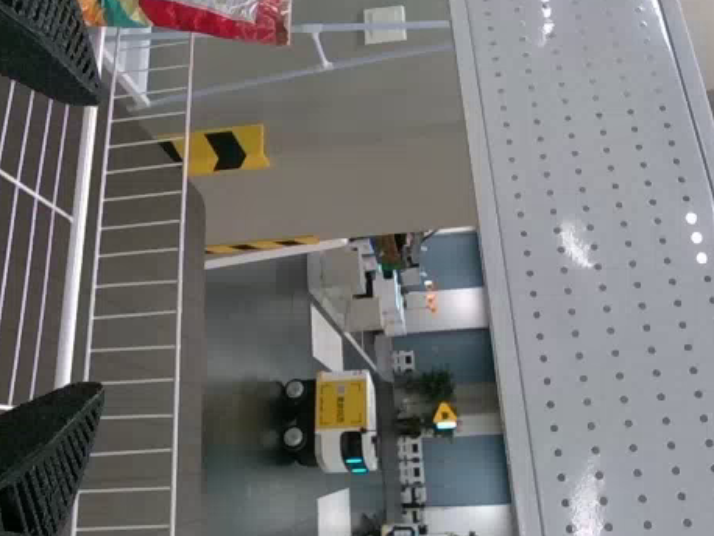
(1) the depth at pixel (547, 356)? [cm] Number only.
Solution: 44.9
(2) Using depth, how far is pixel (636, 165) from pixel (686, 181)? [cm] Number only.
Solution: 3.8
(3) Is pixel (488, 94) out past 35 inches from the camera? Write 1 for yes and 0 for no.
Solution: 0
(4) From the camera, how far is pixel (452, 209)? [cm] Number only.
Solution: 212.6
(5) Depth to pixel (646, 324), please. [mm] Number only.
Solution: 448
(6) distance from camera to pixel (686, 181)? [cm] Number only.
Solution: 47.6
